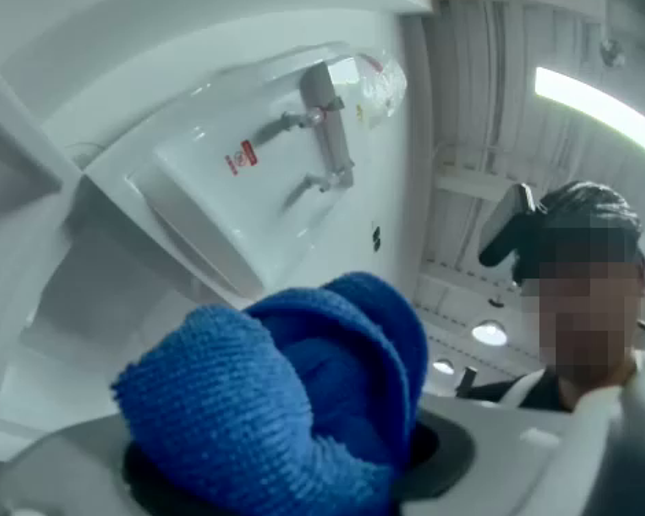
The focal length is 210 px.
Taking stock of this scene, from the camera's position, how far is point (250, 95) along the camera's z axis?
0.701 feet

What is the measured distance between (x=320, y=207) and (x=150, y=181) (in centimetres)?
31.1

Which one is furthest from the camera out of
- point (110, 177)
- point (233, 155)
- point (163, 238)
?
point (233, 155)

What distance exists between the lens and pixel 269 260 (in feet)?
1.106

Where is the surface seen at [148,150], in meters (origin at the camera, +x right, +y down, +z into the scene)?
(-0.141, -0.098, 0.131)

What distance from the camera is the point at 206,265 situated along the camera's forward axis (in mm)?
209

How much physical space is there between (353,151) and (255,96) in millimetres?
222

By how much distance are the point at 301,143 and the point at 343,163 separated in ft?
0.358

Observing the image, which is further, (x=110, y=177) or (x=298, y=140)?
(x=298, y=140)

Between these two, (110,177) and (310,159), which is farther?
(310,159)

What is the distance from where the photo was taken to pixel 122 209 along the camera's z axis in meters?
0.126

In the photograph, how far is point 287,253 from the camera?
360mm

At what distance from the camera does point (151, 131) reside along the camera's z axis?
0.420ft

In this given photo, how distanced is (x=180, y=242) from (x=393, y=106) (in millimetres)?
723

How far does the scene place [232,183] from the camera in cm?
24.4

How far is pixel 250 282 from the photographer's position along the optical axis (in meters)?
0.255

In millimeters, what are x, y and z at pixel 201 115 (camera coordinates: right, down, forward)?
(-112, -145, 166)

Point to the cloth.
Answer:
[298, 415]
